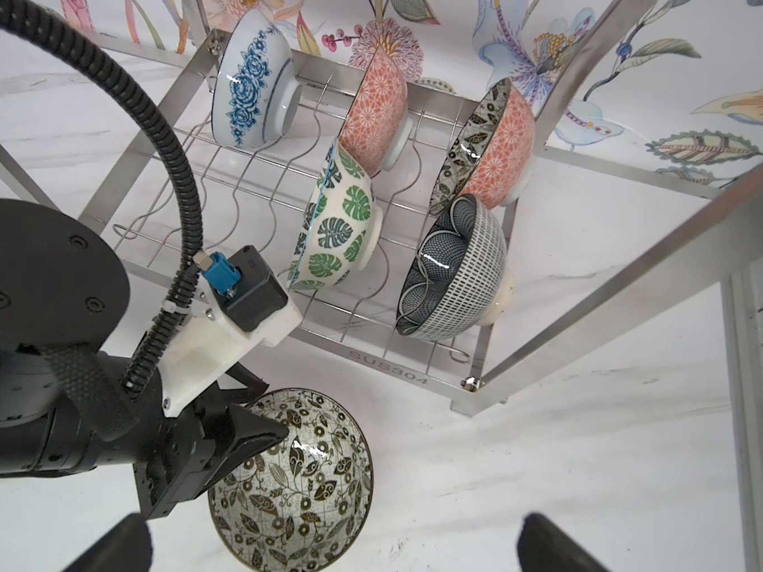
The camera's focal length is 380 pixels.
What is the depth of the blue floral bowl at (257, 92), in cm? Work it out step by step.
Real span: about 7.5 cm
Opposite edges: (218, 73), (300, 90)
Span in pixels = sqrt((300 - 218)^2 + (90 - 73)^2) = 84 px
Distance from the camera = focal length * real span / span in pixels = 380 * 7.5 / 84 = 33.9 cm
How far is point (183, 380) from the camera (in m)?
0.204
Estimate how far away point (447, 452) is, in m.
0.329
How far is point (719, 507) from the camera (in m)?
0.314
